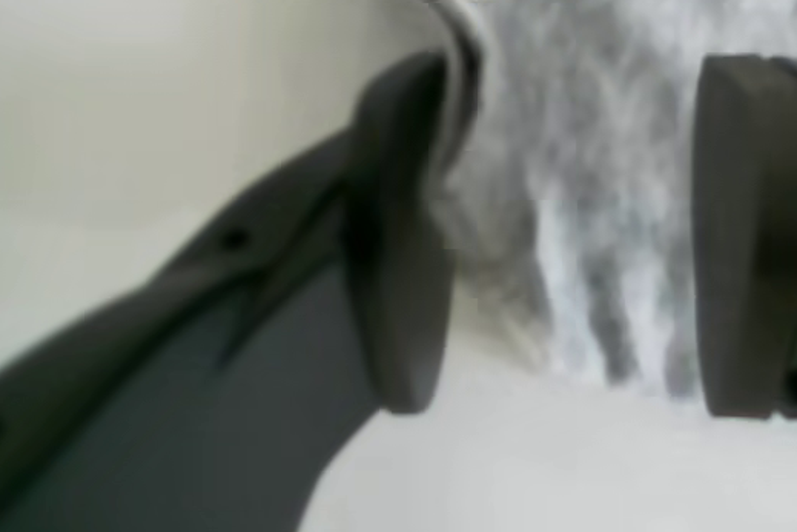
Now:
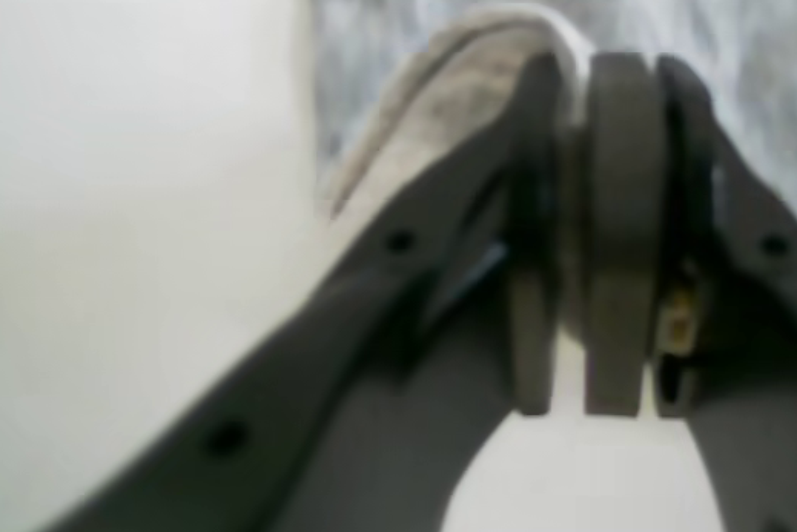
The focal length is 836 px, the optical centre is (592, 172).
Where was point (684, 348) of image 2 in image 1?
on the gripper
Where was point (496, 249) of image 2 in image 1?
on the gripper
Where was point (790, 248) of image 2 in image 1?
on the gripper
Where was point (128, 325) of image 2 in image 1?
out of view
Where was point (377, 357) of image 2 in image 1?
on the gripper
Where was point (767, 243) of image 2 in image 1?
on the gripper
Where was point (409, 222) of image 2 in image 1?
on the gripper
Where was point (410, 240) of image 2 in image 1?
on the gripper
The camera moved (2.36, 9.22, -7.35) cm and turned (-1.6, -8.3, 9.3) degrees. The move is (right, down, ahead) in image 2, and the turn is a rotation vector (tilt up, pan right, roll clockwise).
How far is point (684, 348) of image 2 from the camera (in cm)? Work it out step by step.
Same point in image 1: it moves with the camera, so can't triangulate
Depth ~ 10.0 cm
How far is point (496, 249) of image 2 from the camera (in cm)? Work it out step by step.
Same point in image 1: it moves with the camera, so can't triangulate
Depth ~ 9.0 cm
